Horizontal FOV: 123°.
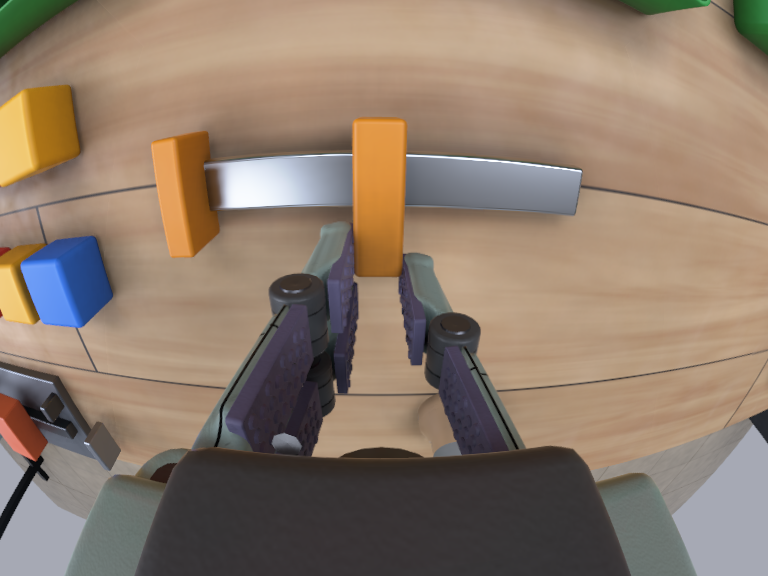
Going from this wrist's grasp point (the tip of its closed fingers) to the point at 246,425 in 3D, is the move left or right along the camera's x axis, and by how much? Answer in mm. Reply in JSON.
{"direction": "left", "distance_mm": 21}

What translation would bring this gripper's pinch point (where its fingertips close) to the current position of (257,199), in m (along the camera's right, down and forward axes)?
(-0.058, -0.044, 0.025)

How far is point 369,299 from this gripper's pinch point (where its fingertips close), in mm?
73

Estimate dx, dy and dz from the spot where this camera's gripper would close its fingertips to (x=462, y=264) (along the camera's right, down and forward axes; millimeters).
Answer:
(46, -15, 63)

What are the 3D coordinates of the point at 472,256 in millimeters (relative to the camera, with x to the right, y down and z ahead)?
(49, -18, 194)

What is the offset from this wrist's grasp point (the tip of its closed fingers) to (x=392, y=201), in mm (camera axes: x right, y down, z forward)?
(5, -32, -13)

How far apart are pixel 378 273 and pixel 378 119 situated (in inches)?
2.18

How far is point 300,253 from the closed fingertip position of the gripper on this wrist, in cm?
7.6

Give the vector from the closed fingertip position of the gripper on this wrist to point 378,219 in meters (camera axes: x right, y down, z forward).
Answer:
(0.000, -0.026, -0.010)

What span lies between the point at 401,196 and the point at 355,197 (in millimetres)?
16

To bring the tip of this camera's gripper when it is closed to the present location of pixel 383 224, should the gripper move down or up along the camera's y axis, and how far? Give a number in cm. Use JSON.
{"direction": "up", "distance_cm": 2.4}

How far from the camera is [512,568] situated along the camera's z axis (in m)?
0.01

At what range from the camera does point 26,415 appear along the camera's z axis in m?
0.24

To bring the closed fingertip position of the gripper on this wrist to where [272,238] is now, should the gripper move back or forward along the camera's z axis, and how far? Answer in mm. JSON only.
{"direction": "forward", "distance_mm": 54}

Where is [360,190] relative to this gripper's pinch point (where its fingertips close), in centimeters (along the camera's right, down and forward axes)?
(-0.6, -3.5, -1.6)

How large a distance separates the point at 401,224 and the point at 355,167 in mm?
26

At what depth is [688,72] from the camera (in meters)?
0.13

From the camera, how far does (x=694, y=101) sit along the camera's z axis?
14.2 cm

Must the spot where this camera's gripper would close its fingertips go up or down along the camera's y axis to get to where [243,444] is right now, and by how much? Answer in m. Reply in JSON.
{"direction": "down", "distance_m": 0.025}

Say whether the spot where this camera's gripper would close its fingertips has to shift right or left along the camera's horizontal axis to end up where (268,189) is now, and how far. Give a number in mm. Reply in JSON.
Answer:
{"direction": "left", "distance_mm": 52}
